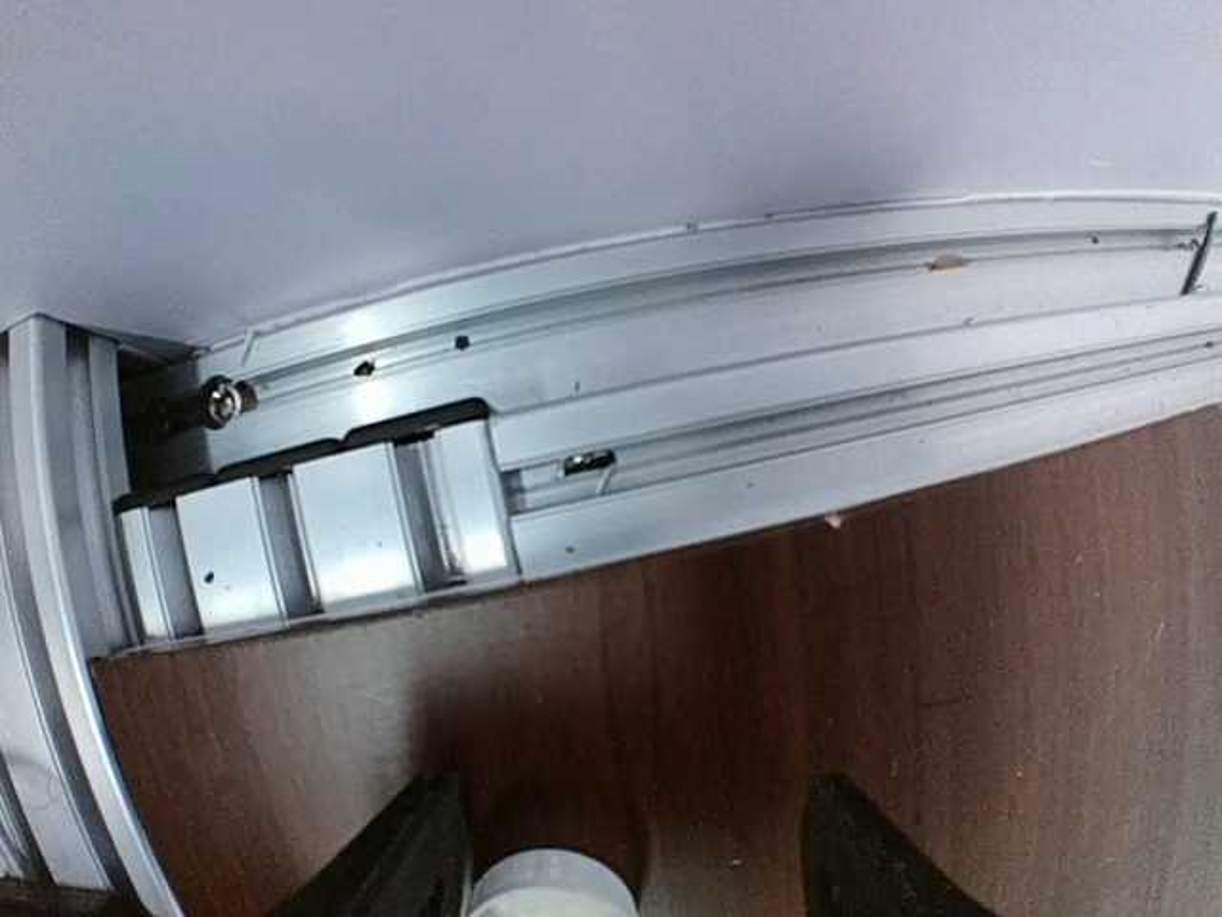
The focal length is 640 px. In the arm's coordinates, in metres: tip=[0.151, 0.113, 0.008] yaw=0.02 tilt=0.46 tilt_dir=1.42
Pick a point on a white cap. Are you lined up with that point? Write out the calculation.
White cap: pixel (537, 883)
Going straight down, the gripper lands at: (633, 800)
Offset right in the image ≈ -0.015 m
Offset up in the image ≈ -0.011 m
Image right, in the arm's axes = (cos(yaw), sin(yaw)) = (cos(0.02), sin(0.02)) = (1.000, 0.020)
Image up, in the arm's axes = (-sin(yaw), cos(yaw)) = (-0.020, 1.000)
Move = offset right · image right + offset up · image up = -0.015 · (1.000, 0.020) + (-0.011) · (-0.020, 1.000) = (-0.015, -0.011) m
Goal = tip + move = (0.151, 0.113) + (-0.015, -0.011) = (0.136, 0.102) m
Distance to move = √((-0.015)² + (-0.011)²) = 0.019 m
Lined up (within 0.02 m)? 0.019 < 0.02, so yes
